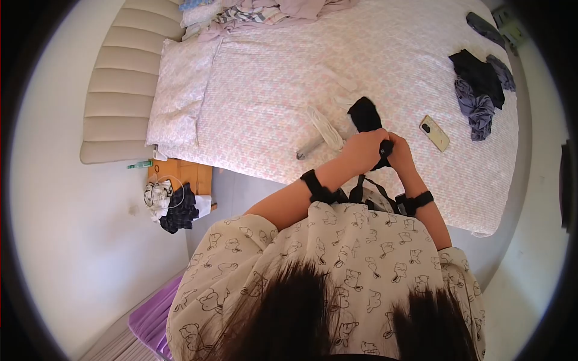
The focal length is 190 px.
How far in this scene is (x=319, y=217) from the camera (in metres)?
0.254

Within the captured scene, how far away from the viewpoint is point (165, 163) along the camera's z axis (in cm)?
103.7

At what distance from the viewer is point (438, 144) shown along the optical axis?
1.942ft

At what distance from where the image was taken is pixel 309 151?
2.434 feet

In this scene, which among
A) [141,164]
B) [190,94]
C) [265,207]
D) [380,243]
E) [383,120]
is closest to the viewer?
[380,243]

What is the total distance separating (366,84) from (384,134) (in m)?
0.461

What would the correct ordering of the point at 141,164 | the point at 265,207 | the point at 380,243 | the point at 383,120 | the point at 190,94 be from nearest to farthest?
the point at 380,243 → the point at 265,207 → the point at 383,120 → the point at 190,94 → the point at 141,164

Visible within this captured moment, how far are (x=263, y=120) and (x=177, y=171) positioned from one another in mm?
684

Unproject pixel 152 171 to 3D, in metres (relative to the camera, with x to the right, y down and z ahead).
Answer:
(-1.045, -0.113, 1.094)

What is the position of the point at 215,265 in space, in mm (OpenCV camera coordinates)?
(-87, 89, 182)

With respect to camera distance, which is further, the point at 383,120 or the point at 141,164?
the point at 141,164

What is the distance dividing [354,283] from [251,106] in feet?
2.649

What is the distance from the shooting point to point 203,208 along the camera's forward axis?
1310mm

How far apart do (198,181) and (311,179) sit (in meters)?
1.199

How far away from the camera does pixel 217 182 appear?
150.5 cm

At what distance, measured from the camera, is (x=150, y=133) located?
2.689ft

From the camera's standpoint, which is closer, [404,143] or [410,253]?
[410,253]

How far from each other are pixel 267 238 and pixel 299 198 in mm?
86

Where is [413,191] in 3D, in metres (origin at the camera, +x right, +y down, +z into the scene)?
(0.243, 0.009, 0.313)

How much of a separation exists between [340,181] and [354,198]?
79 mm

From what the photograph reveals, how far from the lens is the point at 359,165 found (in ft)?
0.988

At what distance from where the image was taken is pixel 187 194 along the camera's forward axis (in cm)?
108.3

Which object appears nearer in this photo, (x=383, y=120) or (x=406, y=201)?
(x=406, y=201)
